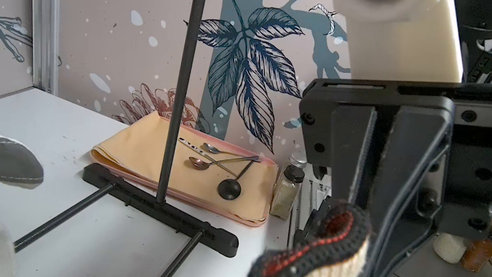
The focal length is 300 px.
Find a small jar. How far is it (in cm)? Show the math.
Position in the image: (288, 185)
Opposite edges: (275, 216), (296, 166)
Size in the image = sqrt((296 - 275)^2 + (216 - 166)^2) = 54 px
True size ≈ 11.2 cm
Distance from the camera = focal length * true size / size in the image = 300 * 11.2 / 54 = 62.2 cm
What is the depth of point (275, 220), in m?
0.643
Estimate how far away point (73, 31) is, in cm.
77.4
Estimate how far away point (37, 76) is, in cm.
80.9
